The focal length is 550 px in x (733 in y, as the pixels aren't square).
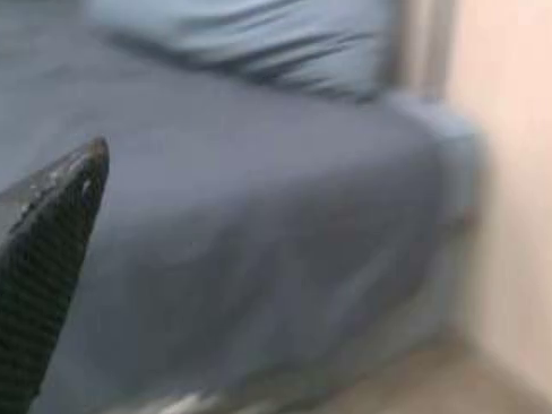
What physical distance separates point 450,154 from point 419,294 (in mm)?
160

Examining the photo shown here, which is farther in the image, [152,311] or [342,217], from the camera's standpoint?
[342,217]

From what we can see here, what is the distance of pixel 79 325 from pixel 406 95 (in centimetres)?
57.1

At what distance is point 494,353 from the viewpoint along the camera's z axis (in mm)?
870

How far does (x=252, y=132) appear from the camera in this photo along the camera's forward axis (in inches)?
27.41

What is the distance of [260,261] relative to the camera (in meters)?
0.592

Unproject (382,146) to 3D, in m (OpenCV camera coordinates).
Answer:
(0.137, -0.058, 0.697)

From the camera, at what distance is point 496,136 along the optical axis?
0.793 m

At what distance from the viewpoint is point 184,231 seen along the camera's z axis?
1.786 ft

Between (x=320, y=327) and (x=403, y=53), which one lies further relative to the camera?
(x=403, y=53)

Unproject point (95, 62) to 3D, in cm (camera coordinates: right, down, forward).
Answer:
(-29.3, -17.7, 89.8)

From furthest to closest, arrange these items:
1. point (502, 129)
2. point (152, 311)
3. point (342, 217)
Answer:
point (502, 129) → point (342, 217) → point (152, 311)

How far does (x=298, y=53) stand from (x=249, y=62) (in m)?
0.079

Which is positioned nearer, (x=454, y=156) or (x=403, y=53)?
(x=454, y=156)

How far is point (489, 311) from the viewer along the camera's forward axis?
86.7 centimetres

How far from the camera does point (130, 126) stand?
0.694 meters

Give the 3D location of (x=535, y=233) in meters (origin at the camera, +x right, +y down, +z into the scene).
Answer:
(0.369, 0.028, 0.768)

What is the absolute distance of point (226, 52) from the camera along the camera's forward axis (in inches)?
33.52

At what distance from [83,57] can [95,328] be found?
1.710 ft

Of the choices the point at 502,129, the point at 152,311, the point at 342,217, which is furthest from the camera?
the point at 502,129

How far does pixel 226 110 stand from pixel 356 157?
196mm

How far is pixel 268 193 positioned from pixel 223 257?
74 mm

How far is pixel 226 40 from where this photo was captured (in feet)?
2.783
